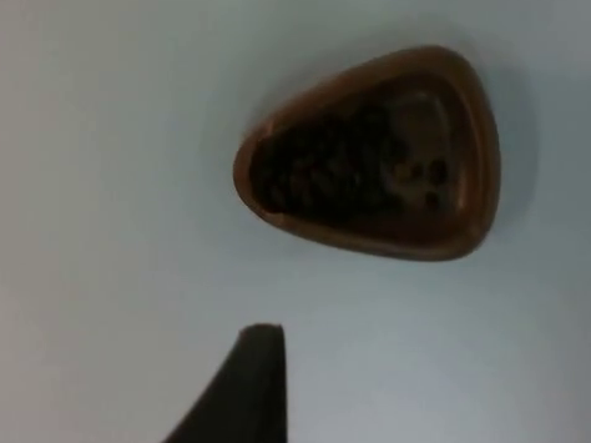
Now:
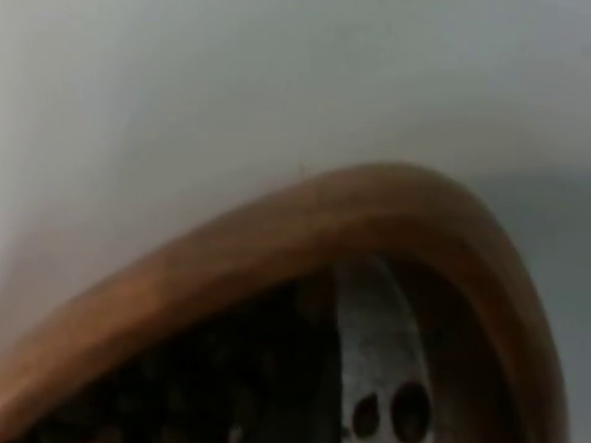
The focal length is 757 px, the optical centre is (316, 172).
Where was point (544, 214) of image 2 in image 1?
[508, 86]
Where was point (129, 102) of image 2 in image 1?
[330, 26]
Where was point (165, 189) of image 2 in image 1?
[341, 64]
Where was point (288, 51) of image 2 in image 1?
[399, 8]
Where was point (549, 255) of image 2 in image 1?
[509, 105]
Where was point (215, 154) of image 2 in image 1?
[364, 50]
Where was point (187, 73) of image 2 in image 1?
[356, 15]
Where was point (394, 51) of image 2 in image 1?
[445, 10]
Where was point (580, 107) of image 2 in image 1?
[525, 39]
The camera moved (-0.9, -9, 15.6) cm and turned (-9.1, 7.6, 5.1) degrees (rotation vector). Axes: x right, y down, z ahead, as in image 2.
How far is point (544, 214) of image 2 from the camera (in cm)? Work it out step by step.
Match in image 1: (508, 86)
Lens distortion: small
Without the rotation = (508, 86) rotated by (9.1, -7.6, -5.1) degrees = (395, -48)
Disparity in y = -48 - 214 = -262 px
Pixels from centre = -48 - 172 = -220 px
Depth = (focal length * move down - pixels from centre * move ahead) / disparity = (757 * (-9) - (-220) * 15.6) / (-262) = (-6813 - (-3432)) / (-262) = -3381 / (-262) = 12.9 cm
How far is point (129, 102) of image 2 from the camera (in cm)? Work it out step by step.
Match in image 1: (330, 26)
Lens distortion: small
Without the rotation = (330, 26) rotated by (9.1, -7.6, -5.1) degrees = (208, -102)
Disparity in y = -102 - 102 = -204 px
Pixels from centre = -102 - 172 = -274 px
Depth = (focal length * move down - pixels from centre * move ahead) / disparity = (757 * (-9) - (-274) * 15.6) / (-204) = (-6813 - (-4274.4)) / (-204) = -2538.6 / (-204) = 12.4 cm
